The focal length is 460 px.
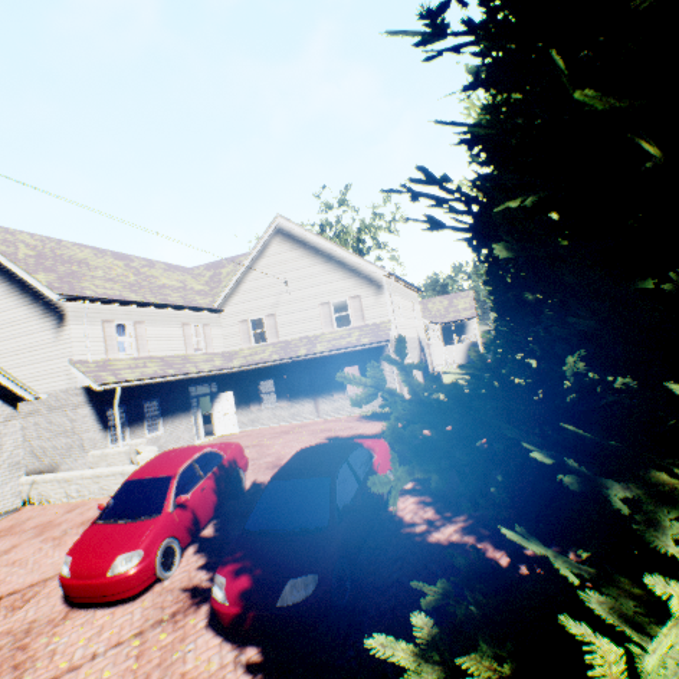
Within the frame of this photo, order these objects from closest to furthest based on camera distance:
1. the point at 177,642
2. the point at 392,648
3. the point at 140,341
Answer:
the point at 392,648 < the point at 177,642 < the point at 140,341

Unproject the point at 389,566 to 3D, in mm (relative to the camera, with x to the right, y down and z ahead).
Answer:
(822, 3733, 7755)

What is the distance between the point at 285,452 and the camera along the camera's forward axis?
15077 mm

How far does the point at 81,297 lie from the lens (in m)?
17.4

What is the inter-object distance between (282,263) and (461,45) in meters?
23.0

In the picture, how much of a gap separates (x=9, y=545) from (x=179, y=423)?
10.7m

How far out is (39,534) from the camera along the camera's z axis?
11.7 m

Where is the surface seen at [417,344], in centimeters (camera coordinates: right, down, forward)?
(504, 28, 2959)

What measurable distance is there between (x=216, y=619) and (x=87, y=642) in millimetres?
2485

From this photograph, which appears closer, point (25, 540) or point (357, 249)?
point (25, 540)

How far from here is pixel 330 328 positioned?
24.5 m

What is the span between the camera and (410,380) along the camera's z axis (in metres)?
2.70

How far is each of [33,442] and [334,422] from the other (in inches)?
478

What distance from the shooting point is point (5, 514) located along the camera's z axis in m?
14.2

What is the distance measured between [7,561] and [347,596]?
837 centimetres

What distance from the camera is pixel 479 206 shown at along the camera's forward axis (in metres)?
3.43

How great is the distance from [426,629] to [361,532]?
19.0 ft

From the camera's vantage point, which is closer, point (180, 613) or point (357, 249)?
point (180, 613)

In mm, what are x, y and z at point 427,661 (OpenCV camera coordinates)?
(458, 1659, 2446)

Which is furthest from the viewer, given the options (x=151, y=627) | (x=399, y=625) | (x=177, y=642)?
(x=151, y=627)

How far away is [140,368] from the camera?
19.2 m

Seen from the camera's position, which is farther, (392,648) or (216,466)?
(216,466)

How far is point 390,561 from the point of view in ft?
25.8
